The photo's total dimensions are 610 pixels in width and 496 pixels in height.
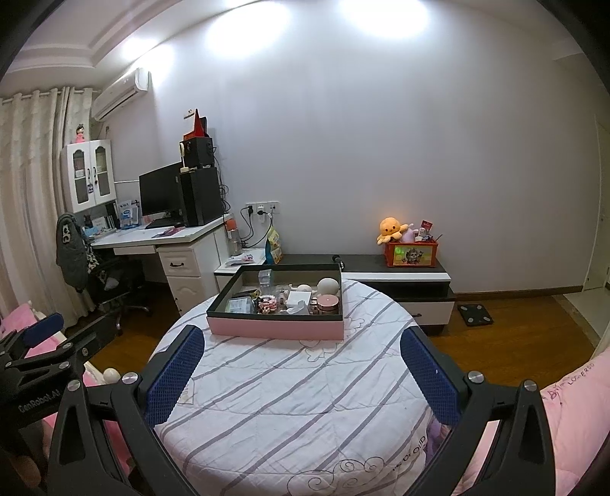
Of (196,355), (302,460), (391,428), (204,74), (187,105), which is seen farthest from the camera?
(187,105)

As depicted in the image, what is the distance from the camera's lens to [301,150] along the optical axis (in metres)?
1.407

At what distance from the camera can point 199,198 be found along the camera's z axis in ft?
4.411

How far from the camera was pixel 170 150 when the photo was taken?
5.137 ft

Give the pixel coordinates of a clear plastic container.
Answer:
(265, 277)

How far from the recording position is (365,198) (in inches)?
57.02

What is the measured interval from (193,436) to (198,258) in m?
1.170

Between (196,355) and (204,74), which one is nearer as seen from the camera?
(196,355)

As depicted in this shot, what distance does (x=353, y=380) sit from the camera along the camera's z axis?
0.331 meters

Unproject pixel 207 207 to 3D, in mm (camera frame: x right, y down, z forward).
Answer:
(-611, -354, 1438)

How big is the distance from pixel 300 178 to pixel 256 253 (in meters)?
0.598

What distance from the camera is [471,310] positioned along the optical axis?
4.564 ft

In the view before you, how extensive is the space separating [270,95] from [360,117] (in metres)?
0.616

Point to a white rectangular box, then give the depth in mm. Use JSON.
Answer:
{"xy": [299, 298], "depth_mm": 500}

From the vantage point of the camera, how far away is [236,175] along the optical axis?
1553 mm

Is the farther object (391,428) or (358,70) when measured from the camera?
(358,70)

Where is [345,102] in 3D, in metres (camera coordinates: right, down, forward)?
(0.284, -1.008, 1.226)

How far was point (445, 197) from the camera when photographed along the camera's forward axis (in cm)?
131.9

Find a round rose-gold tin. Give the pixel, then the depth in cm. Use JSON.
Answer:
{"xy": [329, 302], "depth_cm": 45.8}

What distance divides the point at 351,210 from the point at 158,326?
171.2 centimetres
